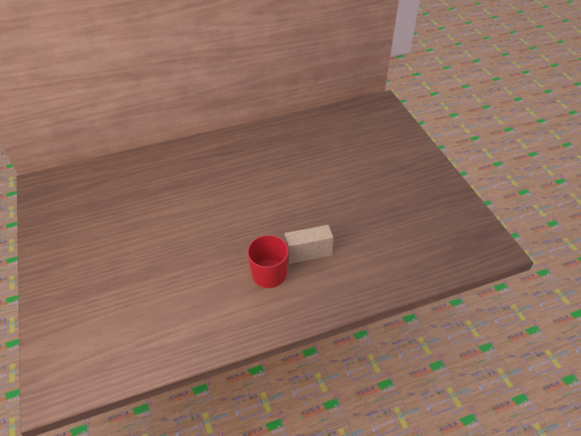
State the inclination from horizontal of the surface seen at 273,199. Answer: 0°
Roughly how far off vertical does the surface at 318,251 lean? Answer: 0°
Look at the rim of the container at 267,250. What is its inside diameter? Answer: 7.5 centimetres
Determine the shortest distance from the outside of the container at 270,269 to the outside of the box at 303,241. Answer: 0.8 centimetres
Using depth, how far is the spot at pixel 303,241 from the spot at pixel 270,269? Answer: 9.7 centimetres
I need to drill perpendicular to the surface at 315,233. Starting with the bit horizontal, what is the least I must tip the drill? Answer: 90°
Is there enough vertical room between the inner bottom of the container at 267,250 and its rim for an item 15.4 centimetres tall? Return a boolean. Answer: False
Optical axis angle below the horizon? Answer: 49°
